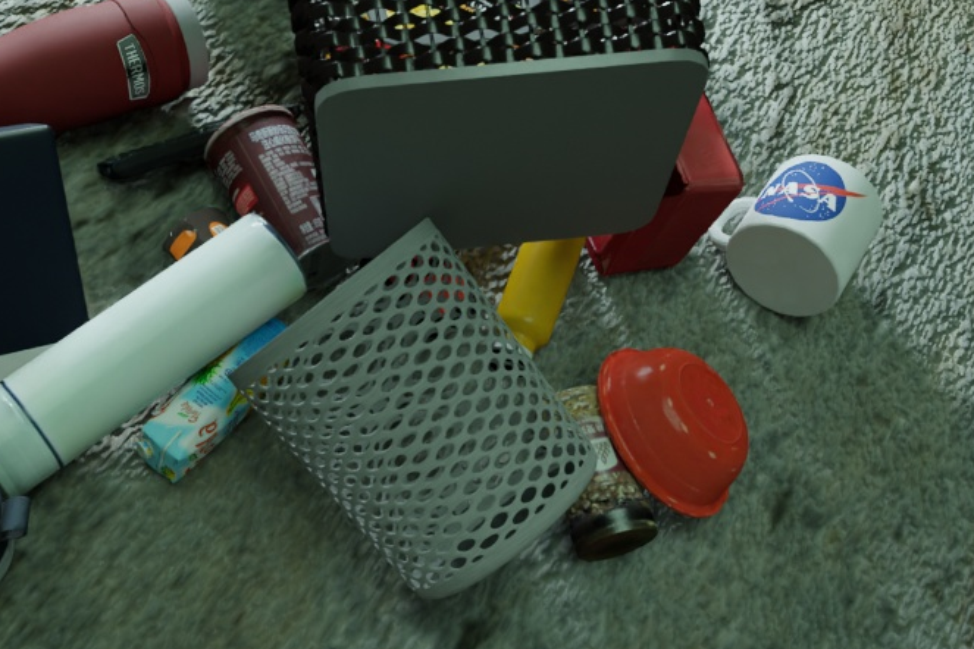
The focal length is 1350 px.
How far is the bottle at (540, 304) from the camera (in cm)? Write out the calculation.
Edge pixels: (575, 238), (531, 356)
Real size ≈ 9.1 cm
Apparent size = √((575 - 531)² + (356 - 238)²) = 126 px
Depth = focal length × real size / apparent size = 1350 × 9.1 / 126 = 97.5 cm
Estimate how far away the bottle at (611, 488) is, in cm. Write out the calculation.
Edge pixels: (588, 384), (619, 556)
Real size ≈ 11.7 cm
Apparent size = √((619 - 588)² + (556 - 384)²) = 175 px
Depth = focal length × real size / apparent size = 1350 × 11.7 / 175 = 90.3 cm
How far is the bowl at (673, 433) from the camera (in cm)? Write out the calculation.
Edge pixels: (676, 348), (676, 512)
Real size ≈ 11.2 cm
Apparent size = 512 - 348 = 164 px
Depth = focal length × real size / apparent size = 1350 × 11.2 / 164 = 92.2 cm
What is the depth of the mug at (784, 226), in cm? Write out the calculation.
Edge pixels: (855, 168), (746, 295)
Real size ≈ 13.1 cm
Apparent size = √((855 - 746)² + (295 - 168)²) = 167 px
Depth = focal length × real size / apparent size = 1350 × 13.1 / 167 = 105.9 cm
